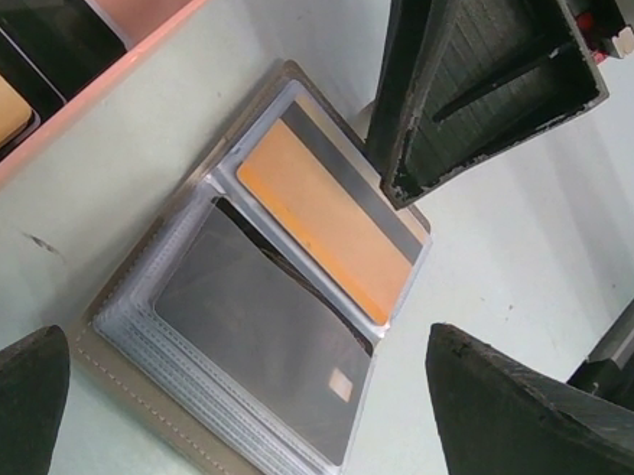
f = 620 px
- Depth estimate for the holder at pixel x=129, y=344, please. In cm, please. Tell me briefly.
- 17.2cm or so.
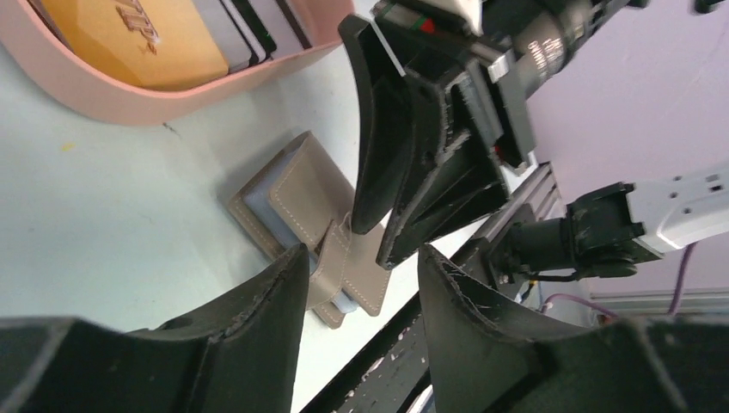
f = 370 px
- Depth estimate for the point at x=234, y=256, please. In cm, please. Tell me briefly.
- 19.6cm or so.
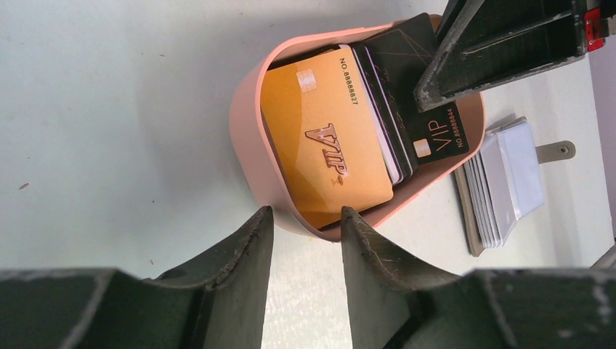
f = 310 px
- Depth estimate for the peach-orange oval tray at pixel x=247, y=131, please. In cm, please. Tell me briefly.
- 13.4cm or so.
